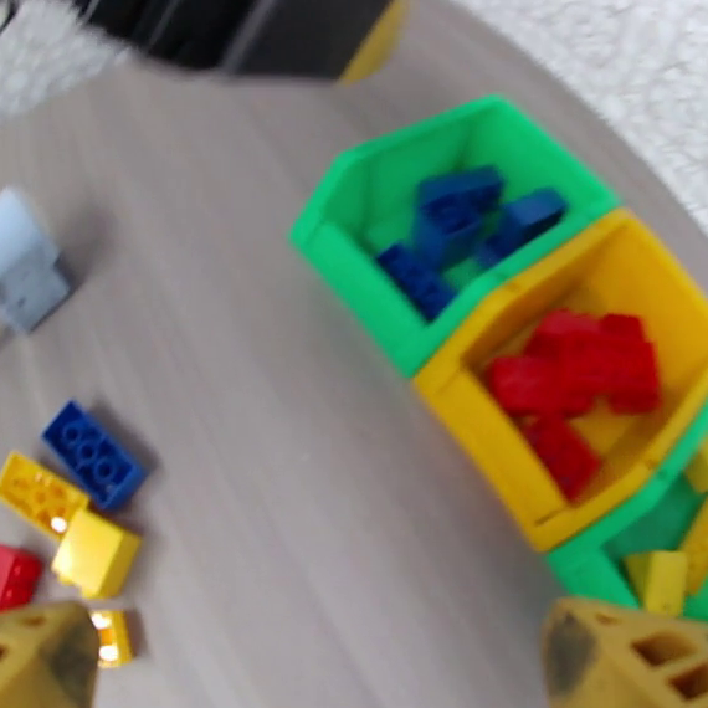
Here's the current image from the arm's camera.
Q: Would the fingertips end up beyond the blue brick at pixel [101, 465] if the gripper moved forward exactly 13 inches? True or false?
A: true
Q: In the camera image, which side of the hand is the blue brick at pixel [101, 465] on: right or left?
A: left
